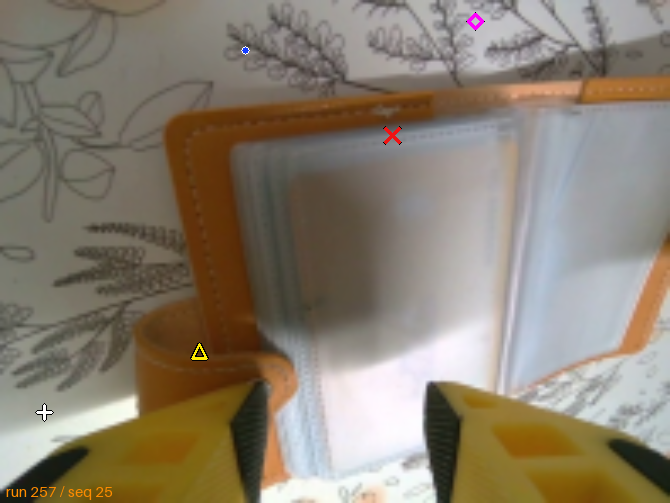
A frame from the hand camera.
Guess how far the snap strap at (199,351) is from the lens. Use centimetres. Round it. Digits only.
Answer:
9
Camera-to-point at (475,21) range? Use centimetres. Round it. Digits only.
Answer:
9
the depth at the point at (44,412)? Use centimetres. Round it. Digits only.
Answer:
9
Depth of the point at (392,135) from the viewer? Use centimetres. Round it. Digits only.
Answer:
9
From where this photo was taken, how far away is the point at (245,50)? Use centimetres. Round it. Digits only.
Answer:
8
